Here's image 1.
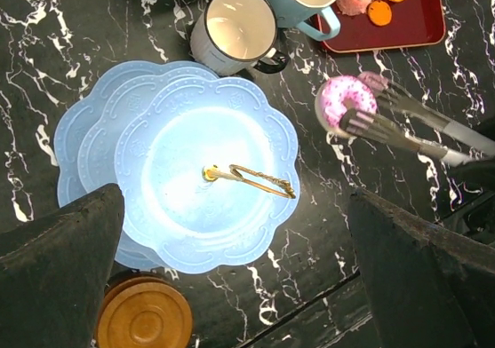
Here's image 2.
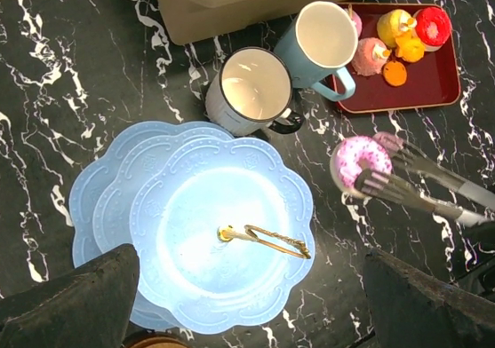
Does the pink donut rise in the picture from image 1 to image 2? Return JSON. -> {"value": "no"}
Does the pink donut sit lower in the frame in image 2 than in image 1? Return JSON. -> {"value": "yes"}
